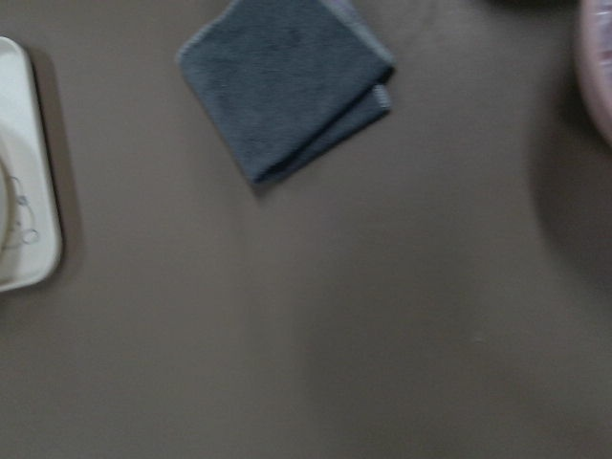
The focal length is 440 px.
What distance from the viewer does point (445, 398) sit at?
29.7 cm

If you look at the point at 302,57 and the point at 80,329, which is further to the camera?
the point at 80,329

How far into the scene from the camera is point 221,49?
31.7 cm

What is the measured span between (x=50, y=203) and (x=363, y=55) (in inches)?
10.68

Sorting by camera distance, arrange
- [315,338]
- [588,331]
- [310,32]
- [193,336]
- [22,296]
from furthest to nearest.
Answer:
[22,296] > [193,336] > [315,338] > [310,32] > [588,331]

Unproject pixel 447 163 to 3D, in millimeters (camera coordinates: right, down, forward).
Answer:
(92, -43, 292)

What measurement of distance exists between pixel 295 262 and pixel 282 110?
0.356 feet

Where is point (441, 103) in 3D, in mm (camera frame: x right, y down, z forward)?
(89, -82, 292)

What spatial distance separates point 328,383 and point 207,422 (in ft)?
0.338

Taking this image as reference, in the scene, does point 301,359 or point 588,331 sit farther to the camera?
point 301,359

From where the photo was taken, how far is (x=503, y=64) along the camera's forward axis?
282mm

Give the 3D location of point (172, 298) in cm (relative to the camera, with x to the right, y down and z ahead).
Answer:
(-10.8, 5.7, 35.6)

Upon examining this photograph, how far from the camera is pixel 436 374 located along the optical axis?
0.298 metres

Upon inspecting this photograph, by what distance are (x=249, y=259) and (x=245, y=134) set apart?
0.093 metres

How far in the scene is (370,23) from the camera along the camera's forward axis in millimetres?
305

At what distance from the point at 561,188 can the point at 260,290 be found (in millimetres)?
214

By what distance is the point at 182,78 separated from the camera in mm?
349

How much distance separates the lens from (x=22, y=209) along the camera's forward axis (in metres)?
0.364

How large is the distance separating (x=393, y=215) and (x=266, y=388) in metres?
0.161

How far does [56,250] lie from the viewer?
1.187 ft

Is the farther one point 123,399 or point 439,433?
point 123,399

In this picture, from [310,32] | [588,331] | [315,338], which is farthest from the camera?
[315,338]

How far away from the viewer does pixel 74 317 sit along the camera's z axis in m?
0.376
